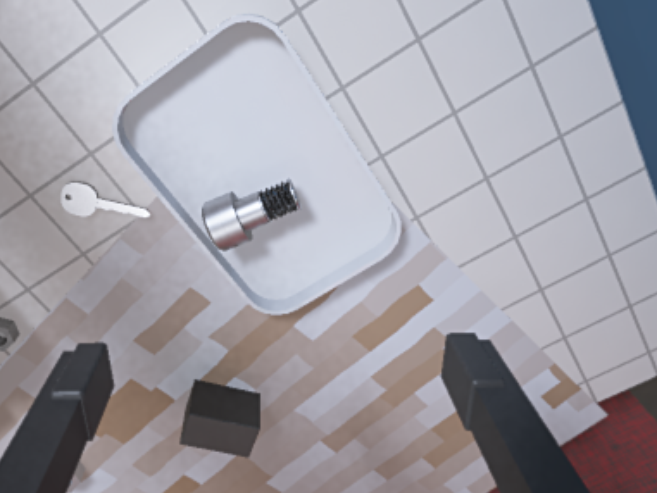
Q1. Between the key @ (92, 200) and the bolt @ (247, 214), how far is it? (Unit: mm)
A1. 96mm.

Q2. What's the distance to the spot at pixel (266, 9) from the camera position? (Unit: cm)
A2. 27.8cm.

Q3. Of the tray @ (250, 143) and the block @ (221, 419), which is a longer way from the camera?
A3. The block.

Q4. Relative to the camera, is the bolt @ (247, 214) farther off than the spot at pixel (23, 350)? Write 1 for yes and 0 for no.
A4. 0

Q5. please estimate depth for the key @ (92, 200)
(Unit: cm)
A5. 30.8cm.

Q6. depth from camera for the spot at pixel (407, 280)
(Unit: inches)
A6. 14.3in.

